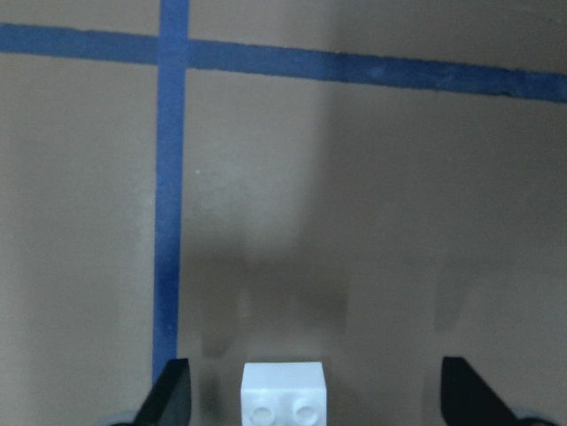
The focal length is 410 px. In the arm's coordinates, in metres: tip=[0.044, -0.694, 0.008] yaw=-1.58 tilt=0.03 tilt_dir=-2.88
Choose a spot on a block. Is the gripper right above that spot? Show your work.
Block: at (282, 394)
Spot straight below the gripper: (315, 348)
Gap right in the image ≈ -0.014 m
Gap up in the image ≈ -0.009 m
Image right, in the arm's axes = (cos(yaw), sin(yaw)) = (cos(-1.58), sin(-1.58)) = (-0.009, -1.000)
Image up, in the arm's axes = (-sin(yaw), cos(yaw)) = (1.000, -0.009)
Move = gap right × image right + gap up × image up = -0.014 × (-0.009, -1.000) + (-0.009) × (1.000, -0.009) = (-0.009, 0.014) m
Target = tip + move = (0.044, -0.694) + (-0.009, 0.014) = (0.035, -0.680) m
Length of the move = √((-0.009)² + 0.014²) = 0.017 m
Lined up (within 0.02 m)? 0.017 < 0.02, so yes
